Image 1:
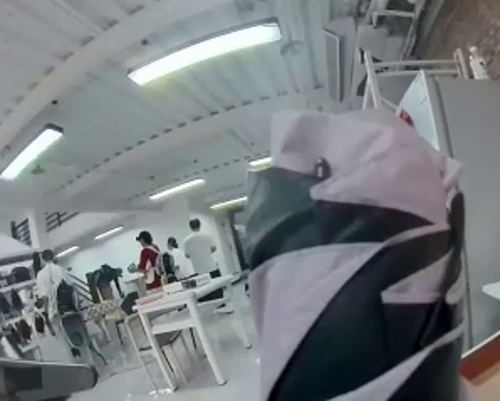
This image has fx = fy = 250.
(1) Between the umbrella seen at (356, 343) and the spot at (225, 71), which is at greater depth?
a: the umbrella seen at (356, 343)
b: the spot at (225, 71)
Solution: b
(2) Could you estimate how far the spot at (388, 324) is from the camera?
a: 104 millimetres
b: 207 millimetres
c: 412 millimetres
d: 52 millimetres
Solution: d
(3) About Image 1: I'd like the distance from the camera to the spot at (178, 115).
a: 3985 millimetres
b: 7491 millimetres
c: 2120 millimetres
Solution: a
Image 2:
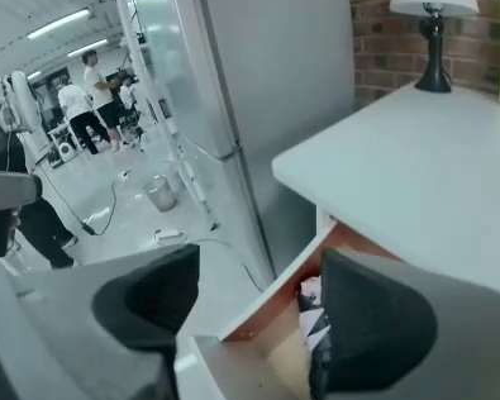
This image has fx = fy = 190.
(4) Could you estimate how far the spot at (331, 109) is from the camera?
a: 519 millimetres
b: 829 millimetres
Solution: a
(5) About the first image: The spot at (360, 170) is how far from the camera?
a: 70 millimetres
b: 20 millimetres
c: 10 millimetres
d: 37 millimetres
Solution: a
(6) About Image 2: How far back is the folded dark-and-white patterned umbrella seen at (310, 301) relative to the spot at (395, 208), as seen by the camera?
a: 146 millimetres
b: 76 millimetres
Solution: a
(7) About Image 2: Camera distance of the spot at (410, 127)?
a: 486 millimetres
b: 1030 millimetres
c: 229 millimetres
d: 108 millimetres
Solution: c
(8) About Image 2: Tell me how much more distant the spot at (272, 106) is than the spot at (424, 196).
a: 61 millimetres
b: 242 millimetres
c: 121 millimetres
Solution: b
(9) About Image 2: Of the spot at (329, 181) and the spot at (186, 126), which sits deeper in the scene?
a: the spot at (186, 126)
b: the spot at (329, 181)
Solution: a
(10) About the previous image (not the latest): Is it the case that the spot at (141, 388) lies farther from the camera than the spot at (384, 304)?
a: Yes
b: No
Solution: a
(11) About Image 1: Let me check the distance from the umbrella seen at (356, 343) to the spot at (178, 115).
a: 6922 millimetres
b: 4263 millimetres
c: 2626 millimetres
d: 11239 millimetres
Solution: b
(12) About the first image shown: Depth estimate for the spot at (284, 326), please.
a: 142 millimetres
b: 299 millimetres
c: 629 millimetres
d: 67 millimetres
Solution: d
